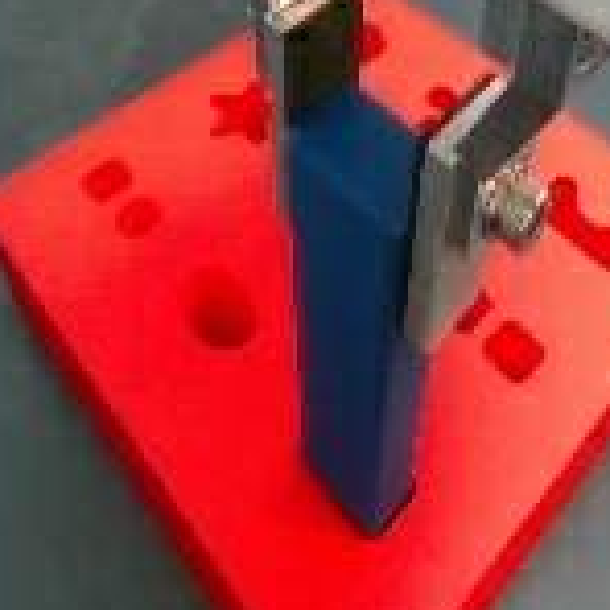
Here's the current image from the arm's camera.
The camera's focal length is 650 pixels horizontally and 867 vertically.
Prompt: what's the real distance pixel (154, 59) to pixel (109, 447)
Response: Roughly 19.5 cm.

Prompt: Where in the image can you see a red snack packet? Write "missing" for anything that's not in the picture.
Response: missing

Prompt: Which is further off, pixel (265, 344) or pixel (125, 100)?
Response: Pixel (125, 100).

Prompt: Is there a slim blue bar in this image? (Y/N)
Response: Y.

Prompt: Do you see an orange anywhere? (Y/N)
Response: N.

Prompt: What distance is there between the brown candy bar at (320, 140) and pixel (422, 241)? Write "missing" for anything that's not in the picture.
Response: missing

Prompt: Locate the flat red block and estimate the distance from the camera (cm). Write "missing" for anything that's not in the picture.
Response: (125, 360), 23.5 cm

